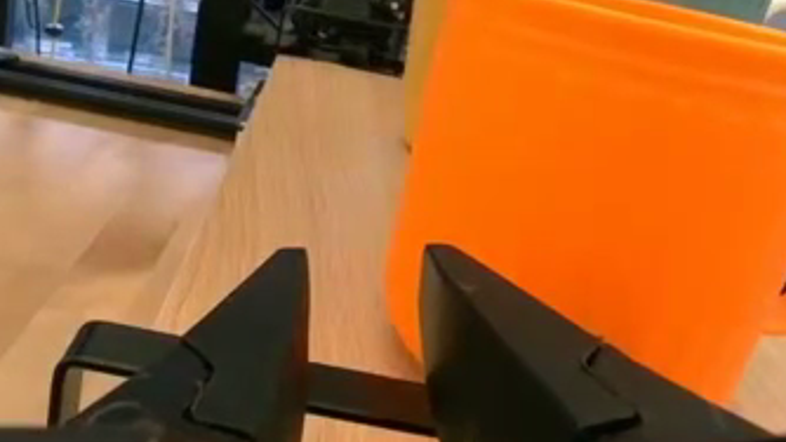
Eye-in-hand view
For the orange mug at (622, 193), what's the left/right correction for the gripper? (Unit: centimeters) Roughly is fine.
right: 5
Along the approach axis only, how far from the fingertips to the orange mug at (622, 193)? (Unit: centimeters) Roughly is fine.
4
